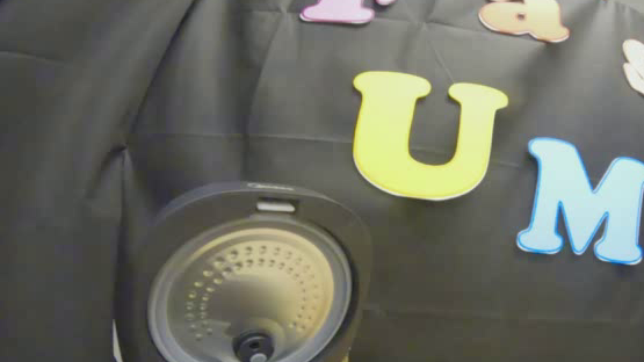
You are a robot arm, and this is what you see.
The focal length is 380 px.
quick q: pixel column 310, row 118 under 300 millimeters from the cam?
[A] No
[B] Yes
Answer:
[A] No
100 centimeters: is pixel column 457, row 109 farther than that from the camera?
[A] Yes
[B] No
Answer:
[B] No
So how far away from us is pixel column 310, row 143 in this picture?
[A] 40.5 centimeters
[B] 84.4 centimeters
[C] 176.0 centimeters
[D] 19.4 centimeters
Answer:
[B] 84.4 centimeters
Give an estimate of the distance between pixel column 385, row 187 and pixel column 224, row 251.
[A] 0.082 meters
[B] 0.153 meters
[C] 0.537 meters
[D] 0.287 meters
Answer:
[C] 0.537 meters
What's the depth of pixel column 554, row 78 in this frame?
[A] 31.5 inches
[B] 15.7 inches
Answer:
[A] 31.5 inches
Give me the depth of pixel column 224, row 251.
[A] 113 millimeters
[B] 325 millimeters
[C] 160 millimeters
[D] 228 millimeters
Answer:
[B] 325 millimeters
